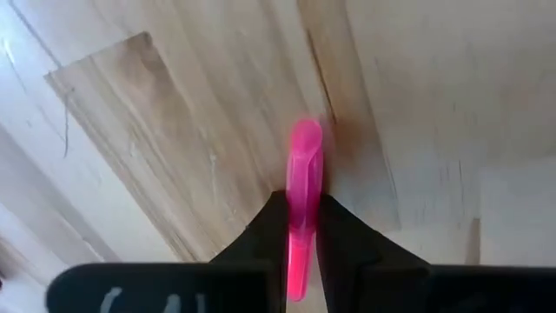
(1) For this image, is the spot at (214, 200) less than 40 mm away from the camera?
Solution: No.
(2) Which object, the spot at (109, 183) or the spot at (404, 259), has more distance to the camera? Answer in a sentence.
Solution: Of the spot at (109, 183) and the spot at (404, 259), the one with the larger depth is the spot at (109, 183).
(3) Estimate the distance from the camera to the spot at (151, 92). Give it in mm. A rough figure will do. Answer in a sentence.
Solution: Judging by eye, the spot at (151, 92) is 82 mm from the camera.
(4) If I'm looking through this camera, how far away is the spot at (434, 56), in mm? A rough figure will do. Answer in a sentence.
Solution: Along the camera's viewing axis, the spot at (434, 56) is 67 mm out.
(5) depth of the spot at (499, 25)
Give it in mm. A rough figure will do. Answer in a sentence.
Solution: The range from the camera to the spot at (499, 25) is 62 mm.
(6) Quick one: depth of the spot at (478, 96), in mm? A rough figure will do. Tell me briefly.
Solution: The depth of the spot at (478, 96) is 70 mm.
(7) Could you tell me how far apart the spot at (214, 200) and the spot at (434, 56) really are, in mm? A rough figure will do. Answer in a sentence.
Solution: A straight line from the spot at (214, 200) to the spot at (434, 56) would be 79 mm long.
